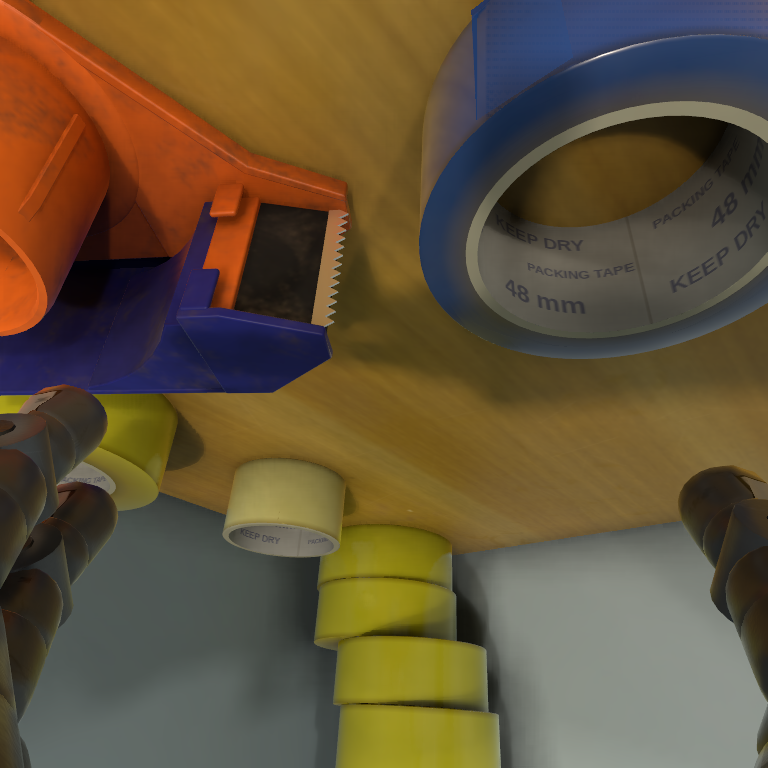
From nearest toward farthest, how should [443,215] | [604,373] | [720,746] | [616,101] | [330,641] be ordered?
[616,101]
[443,215]
[604,373]
[720,746]
[330,641]

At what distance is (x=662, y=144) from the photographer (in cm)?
17.9

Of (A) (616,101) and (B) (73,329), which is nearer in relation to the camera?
(A) (616,101)

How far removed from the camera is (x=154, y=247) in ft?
0.721

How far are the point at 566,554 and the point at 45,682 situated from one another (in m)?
0.419

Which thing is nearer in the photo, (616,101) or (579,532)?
(616,101)

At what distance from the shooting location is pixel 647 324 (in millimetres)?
179

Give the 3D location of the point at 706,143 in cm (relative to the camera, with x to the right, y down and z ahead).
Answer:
(10.0, -7.5, 17.8)

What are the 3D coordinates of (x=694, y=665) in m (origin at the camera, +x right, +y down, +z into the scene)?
(0.230, 0.209, 0.423)

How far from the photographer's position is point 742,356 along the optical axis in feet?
0.890

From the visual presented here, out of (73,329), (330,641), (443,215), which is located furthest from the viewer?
(330,641)

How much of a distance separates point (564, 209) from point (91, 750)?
44.7 cm

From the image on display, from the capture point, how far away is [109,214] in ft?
0.675

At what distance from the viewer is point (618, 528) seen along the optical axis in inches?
19.43

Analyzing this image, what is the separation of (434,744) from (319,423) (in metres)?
0.249

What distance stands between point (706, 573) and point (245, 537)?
35.8cm

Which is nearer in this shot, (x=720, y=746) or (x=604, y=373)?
(x=604, y=373)

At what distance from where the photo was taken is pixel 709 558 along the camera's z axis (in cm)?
11.2

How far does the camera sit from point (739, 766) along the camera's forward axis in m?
0.382

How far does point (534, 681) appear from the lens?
0.491 metres

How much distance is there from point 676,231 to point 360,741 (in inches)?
16.07

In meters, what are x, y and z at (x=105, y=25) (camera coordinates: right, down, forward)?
(-0.077, -0.099, 0.157)

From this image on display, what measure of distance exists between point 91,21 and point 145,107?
0.077 ft
